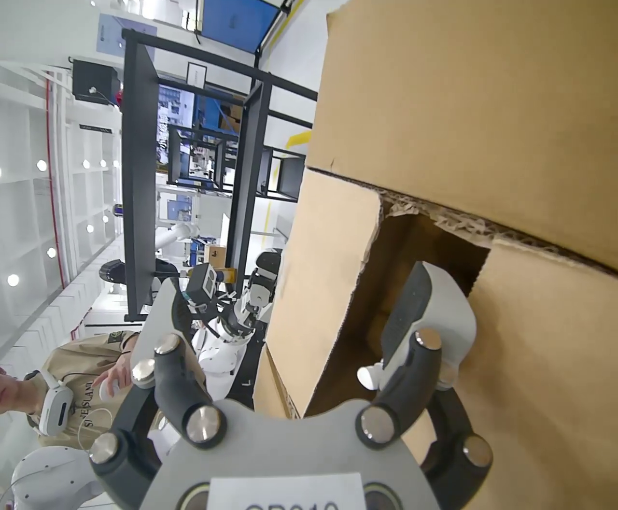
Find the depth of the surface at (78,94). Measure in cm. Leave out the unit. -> 276.3
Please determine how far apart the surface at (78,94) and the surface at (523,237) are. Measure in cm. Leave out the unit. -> 456.8
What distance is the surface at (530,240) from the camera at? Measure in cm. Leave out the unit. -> 7.2
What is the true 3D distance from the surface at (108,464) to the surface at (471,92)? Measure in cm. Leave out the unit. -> 16.3
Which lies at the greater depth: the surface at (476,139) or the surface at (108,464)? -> surface at (476,139)
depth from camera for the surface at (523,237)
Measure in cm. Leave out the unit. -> 7.4
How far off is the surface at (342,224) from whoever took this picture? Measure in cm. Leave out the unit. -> 16.7
